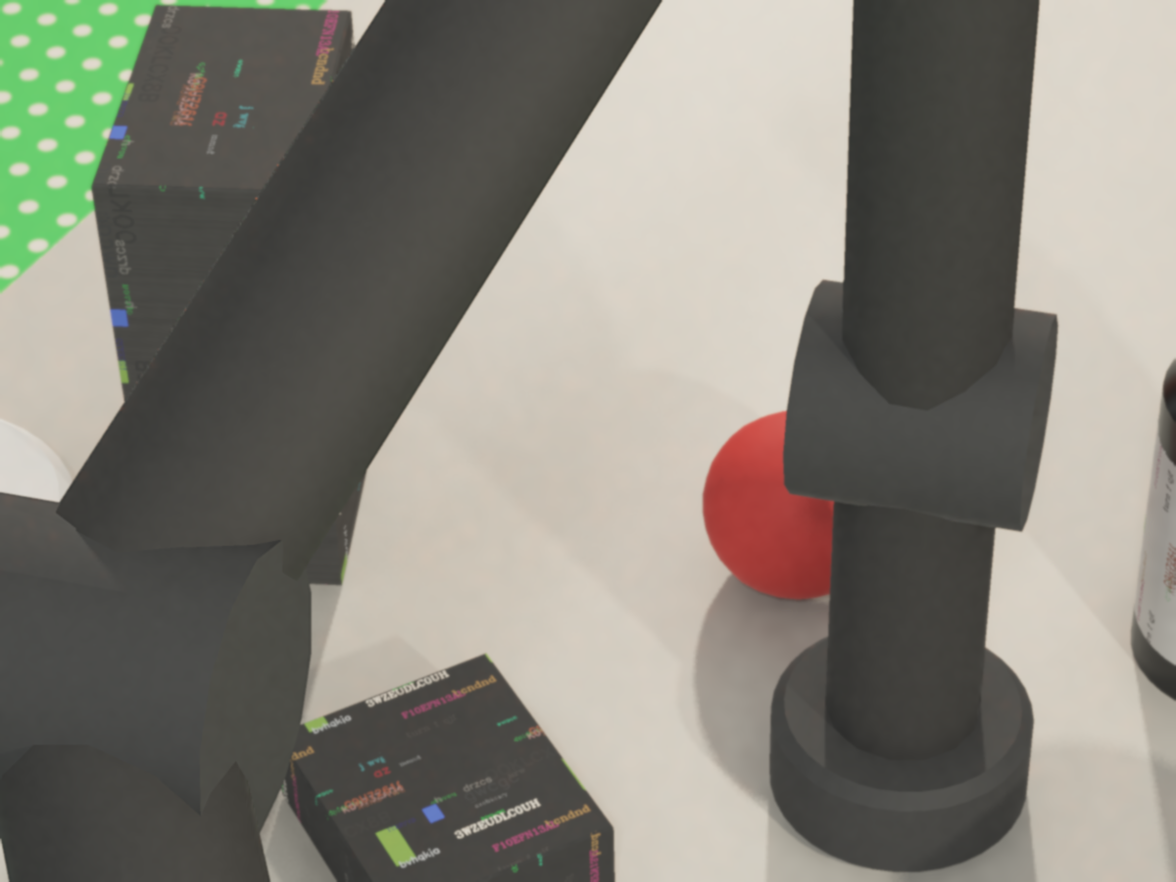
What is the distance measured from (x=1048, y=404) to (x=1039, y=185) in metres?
0.337

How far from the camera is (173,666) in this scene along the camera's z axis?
0.557m

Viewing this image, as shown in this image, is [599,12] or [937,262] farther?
[937,262]

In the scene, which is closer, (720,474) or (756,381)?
(720,474)

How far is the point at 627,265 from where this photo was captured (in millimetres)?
1166

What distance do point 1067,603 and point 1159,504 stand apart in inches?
3.10

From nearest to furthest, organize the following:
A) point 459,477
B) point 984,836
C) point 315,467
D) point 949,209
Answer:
point 315,467 < point 949,209 < point 984,836 < point 459,477

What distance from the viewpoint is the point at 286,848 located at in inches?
37.35

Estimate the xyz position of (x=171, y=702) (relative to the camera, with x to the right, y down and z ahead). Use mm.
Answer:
(-75, 47, 556)

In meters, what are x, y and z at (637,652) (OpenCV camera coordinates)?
(0.016, 0.069, 1.010)

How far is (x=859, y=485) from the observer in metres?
0.849

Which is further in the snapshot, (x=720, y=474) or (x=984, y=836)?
(x=720, y=474)

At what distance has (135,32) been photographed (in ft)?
9.005

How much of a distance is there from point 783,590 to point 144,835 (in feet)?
1.547

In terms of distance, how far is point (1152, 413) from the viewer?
109.5 cm

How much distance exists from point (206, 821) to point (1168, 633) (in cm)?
48.3

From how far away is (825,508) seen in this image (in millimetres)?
988

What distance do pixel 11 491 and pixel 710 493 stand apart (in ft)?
0.782

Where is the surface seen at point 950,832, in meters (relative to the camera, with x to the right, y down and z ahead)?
(0.108, 0.116, 0.922)

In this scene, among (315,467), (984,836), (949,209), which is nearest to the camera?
(315,467)

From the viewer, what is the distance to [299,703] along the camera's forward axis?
61.0 centimetres

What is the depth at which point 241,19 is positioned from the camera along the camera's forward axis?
1002 millimetres
